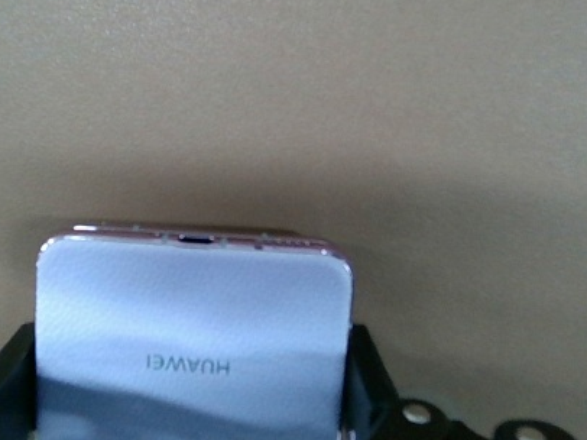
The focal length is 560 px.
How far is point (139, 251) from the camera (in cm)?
12.8
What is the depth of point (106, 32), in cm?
14.2
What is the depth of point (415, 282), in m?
0.15
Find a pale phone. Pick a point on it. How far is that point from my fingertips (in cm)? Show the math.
Where the fingertips would meet: pixel (198, 345), depth ~ 16.4 cm
Pale phone: pixel (191, 345), depth ~ 12.9 cm
Ahead = object depth - fingertip depth = 12.9 - 16.4 = -3.5 cm
Right of the fingertips ~ 0.1 cm
Down from the fingertips ~ -1.3 cm
Straight-line distance = sqrt(ahead**2 + right**2 + down**2) = sqrt((-3.5)**2 + 0.1**2 + (-1.3)**2) = 3.7 cm
